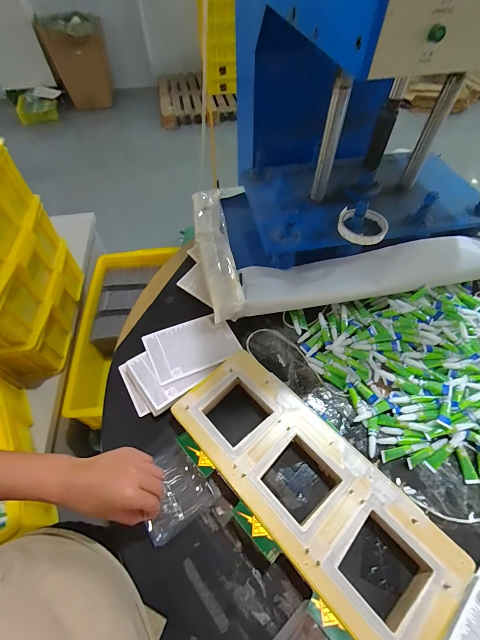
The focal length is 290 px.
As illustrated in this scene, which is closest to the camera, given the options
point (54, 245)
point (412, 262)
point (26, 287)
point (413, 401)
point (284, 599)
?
point (284, 599)

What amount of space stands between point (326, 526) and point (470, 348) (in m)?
0.412

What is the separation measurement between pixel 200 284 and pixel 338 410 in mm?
380

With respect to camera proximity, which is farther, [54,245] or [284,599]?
[54,245]

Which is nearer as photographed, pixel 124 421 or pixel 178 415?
pixel 178 415

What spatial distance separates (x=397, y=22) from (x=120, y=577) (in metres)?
0.659

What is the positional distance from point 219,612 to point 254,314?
0.442 meters

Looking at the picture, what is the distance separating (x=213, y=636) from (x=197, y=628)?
22 millimetres

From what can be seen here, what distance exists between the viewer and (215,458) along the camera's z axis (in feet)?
1.449

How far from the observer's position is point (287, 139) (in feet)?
2.860

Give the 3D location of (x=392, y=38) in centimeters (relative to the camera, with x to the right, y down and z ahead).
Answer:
(14.7, -27.0, 28.1)

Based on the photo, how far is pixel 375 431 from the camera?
19.20 inches

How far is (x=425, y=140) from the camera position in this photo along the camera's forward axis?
0.569m

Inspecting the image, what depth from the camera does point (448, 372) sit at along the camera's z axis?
0.528m

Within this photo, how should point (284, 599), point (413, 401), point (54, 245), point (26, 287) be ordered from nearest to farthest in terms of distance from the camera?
point (284, 599) → point (413, 401) → point (26, 287) → point (54, 245)

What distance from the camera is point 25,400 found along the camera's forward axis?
2.343 ft

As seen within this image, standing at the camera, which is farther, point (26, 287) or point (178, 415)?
point (26, 287)

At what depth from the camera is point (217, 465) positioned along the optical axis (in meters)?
0.437

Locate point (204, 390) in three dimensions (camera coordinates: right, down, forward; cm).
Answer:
(-6.1, 12.0, 50.2)

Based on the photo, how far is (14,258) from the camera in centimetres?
61.8

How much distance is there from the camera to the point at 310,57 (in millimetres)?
685

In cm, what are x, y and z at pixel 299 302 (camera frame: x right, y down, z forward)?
(11.9, -3.5, 58.4)

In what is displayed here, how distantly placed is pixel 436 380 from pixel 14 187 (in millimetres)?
951
